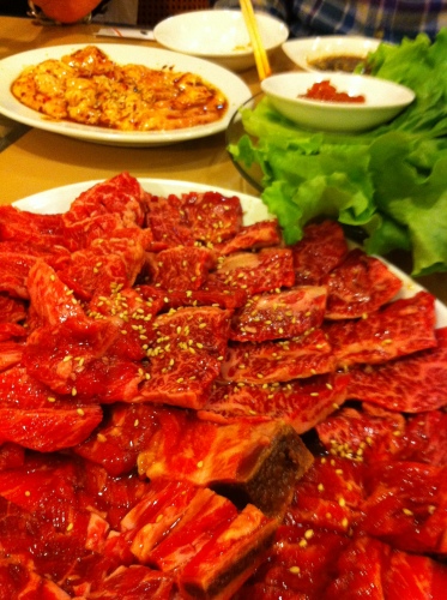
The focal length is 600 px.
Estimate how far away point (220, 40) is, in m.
0.654
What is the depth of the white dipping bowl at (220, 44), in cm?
67.2
